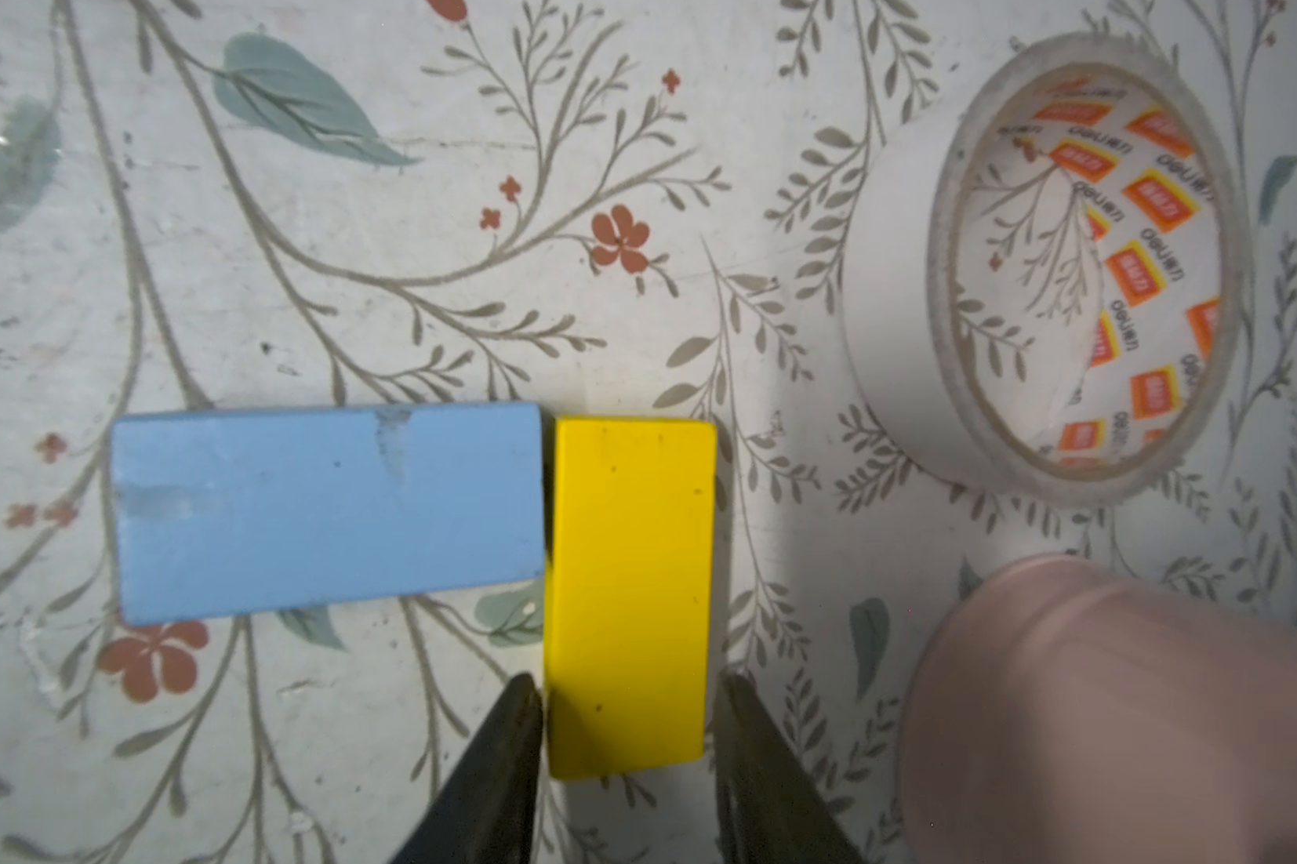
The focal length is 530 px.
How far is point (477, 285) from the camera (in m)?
0.101
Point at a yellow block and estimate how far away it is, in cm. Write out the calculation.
Location: (633, 593)
Opposite edges: (620, 774), (637, 419)
Size in pixels = sqrt((637 - 620)^2 + (774 - 419)^2) = 355 px
Actual size: about 6.1 cm
Distance from the camera = focal length * actual size / size in pixels = 530 * 6.1 / 355 = 9.1 cm
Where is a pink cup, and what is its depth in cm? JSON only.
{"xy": [1126, 715], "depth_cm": 9.7}
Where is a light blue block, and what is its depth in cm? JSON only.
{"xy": [328, 510], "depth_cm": 8.2}
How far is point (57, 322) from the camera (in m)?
0.084
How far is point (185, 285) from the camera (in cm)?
8.8
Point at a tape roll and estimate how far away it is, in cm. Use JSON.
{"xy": [1043, 266], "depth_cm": 13.9}
